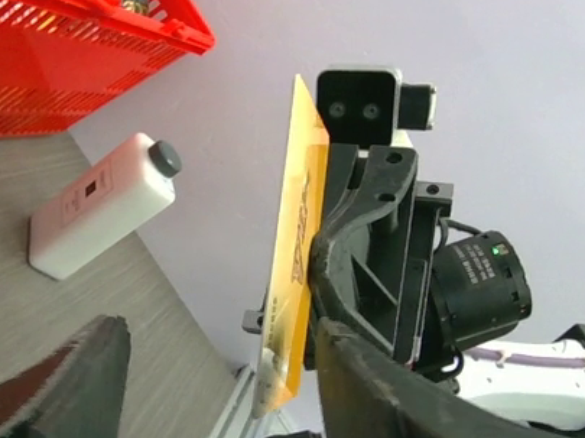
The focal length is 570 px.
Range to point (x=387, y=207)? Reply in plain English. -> Close to 0.238 m.
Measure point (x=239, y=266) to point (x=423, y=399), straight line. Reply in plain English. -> Around 0.730 m.
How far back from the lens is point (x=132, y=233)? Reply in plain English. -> Approximately 0.770 m.
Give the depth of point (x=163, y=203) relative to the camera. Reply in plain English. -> 0.527 m or so.
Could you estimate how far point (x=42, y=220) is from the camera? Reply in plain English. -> Depth: 0.564 m.
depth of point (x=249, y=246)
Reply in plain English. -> About 0.804 m from the camera.
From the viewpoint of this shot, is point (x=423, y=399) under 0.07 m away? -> nope
